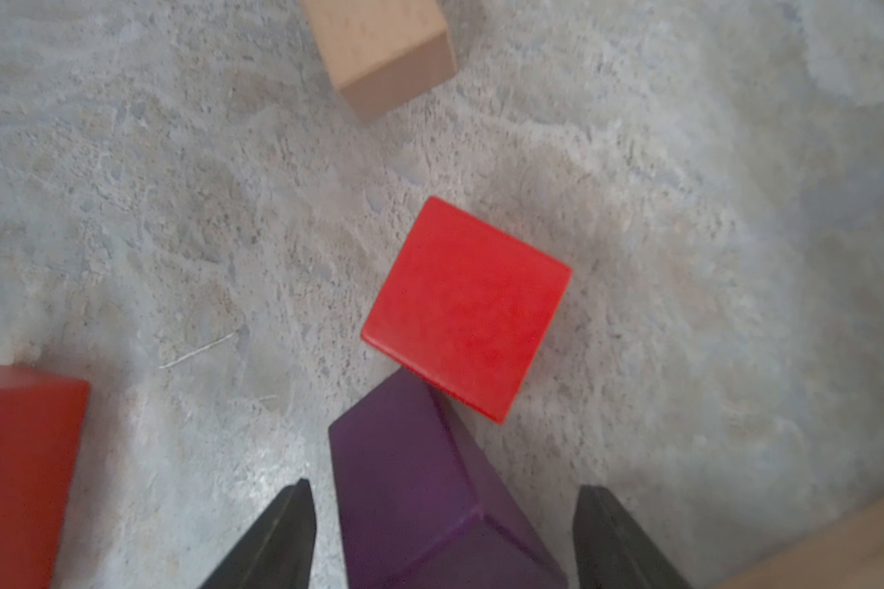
Which one, up or down in the camera frame, makes the tool point straight at the red cube at (463, 310)?
The gripper should go up.
Range to the pale wooden cube at (374, 13)? In millimetres, please.
Depth: 106 mm.
Aligning with the pale wooden cube at (374, 13). Lateral correction? Vertical correction? In millimetres, please.
18 mm to the left and 84 mm up should do it.
teleop check: sideways distance from claw to the red cube at (463, 310)? In millimetres, please.
For the red cube at (463, 310): 2 mm to the right.
How big is the gap between the gripper tips and the purple brick? In millimetres, please.
It measures 16 mm.
Tell me the distance from the camera to the red cube at (463, 310). In millimetres, please.
Close to 84 mm.
